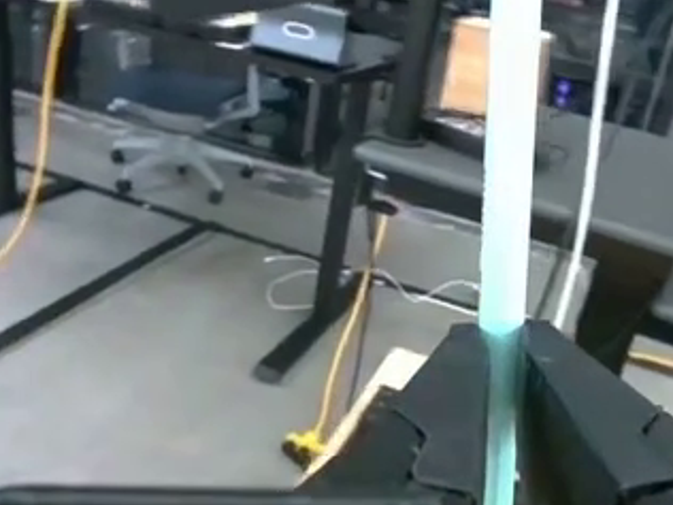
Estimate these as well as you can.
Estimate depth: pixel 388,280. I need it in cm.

260.8

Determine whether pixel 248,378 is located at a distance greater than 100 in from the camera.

Nope

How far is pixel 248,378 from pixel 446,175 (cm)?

129.9

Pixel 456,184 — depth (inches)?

33.8

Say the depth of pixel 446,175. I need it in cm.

86.9

